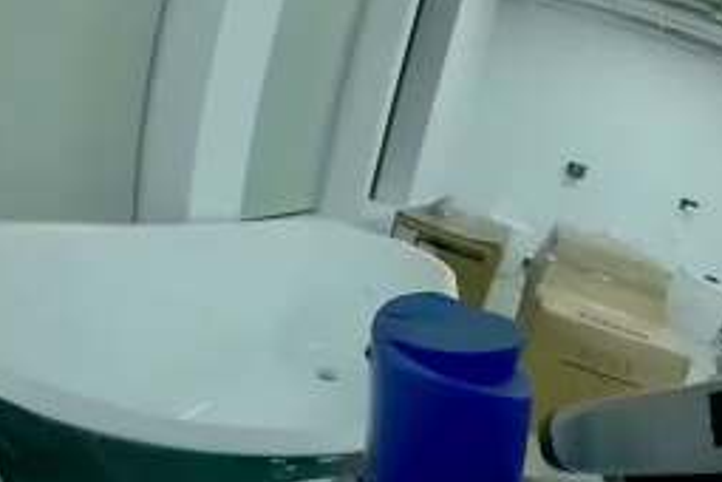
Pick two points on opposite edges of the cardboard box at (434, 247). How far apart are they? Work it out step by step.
Actual size: about 46.5 cm
Edges: (392, 233), (497, 268)
Size in the image = sqrt((497 - 392)^2 + (268 - 233)^2) = 111 px
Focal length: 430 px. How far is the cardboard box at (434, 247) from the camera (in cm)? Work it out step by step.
Depth = focal length * actual size / size in the image = 430 * 46.5 / 111 = 180.1 cm
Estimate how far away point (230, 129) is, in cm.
97.1
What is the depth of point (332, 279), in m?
1.356
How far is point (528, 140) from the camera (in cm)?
383.2
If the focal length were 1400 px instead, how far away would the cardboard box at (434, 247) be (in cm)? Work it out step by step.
Depth = focal length * actual size / size in the image = 1400 * 46.5 / 111 = 586.5 cm
